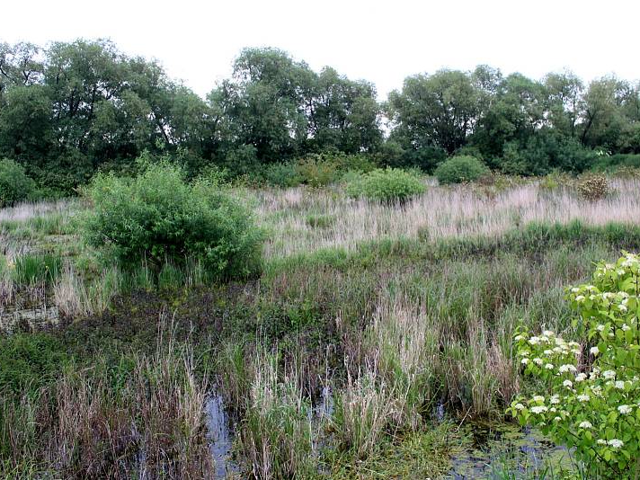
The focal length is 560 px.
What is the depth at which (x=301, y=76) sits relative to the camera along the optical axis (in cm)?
3525

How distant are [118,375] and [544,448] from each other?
3033 millimetres

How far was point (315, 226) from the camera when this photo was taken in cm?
1182

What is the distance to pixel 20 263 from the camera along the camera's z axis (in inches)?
329

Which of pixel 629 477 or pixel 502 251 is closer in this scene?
pixel 629 477

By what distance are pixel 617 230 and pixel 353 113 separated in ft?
93.7

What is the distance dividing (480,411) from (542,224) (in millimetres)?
6499

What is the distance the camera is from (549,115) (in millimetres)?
37470

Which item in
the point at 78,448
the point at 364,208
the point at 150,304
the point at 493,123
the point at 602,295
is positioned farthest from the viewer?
the point at 493,123

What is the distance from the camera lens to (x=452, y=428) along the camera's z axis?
378 centimetres

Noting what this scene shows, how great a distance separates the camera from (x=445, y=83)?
1477 inches

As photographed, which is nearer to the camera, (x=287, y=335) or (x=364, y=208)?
(x=287, y=335)

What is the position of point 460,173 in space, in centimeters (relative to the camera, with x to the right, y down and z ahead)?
(565, -266, 2235)

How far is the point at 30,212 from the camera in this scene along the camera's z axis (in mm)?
16650

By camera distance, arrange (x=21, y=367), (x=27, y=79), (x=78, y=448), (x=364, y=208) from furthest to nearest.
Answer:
(x=27, y=79), (x=364, y=208), (x=21, y=367), (x=78, y=448)

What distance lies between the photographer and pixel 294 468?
3.20 meters

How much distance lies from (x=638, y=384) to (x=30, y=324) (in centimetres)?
577

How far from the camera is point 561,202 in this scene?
11599mm

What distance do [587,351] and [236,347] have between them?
2856 mm

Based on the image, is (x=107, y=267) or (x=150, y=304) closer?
(x=150, y=304)

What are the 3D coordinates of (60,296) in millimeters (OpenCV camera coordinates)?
(-3036, 658, 6621)

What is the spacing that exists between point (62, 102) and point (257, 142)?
1077 cm

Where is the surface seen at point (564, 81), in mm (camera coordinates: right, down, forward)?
(17252, -11216, 39150)
